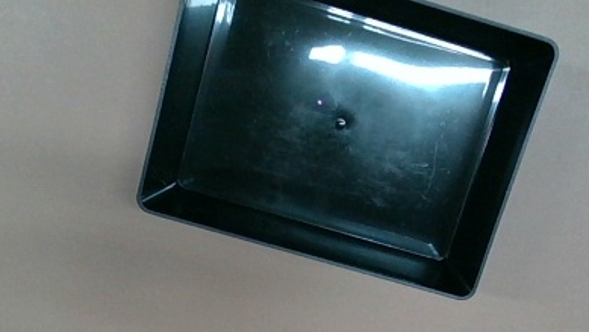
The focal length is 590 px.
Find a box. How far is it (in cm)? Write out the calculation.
Pixel: (179, 96)
Edge pixels: (166, 70), (514, 176)
Size in pixels = √((514 - 166)² + (176 - 70)²) = 364 px
Actual size ≈ 32.9 cm
Depth = focal length × actual size / size in pixels = 590 × 32.9 / 364 = 53.3 cm
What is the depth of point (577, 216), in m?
0.625
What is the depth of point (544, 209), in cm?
62.5
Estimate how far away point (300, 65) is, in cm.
59.8
